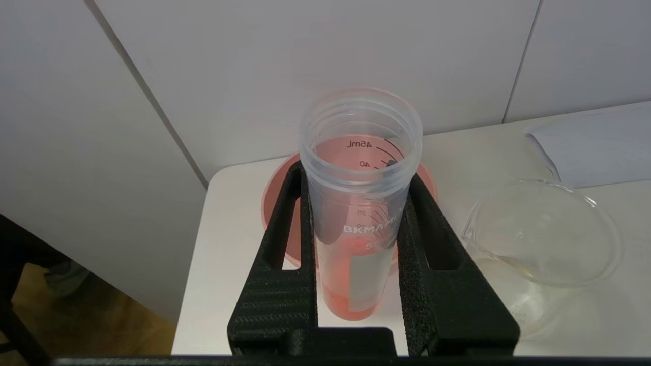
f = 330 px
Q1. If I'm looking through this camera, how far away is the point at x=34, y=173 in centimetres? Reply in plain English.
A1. The depth is 39.1 cm.

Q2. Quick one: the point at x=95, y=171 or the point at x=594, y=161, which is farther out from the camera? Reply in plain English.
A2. The point at x=95, y=171, I'd say.

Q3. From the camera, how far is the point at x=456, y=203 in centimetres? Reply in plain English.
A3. The point at x=456, y=203 sits about 34.9 cm away.

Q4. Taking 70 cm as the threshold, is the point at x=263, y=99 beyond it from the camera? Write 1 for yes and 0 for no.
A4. 0

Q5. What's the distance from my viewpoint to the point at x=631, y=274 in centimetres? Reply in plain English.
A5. Roughly 27.6 cm.

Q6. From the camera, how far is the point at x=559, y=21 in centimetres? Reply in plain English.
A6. 32.6 cm, roughly.

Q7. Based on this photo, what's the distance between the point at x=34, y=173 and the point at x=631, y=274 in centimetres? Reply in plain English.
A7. Straight line: 62.6 cm.

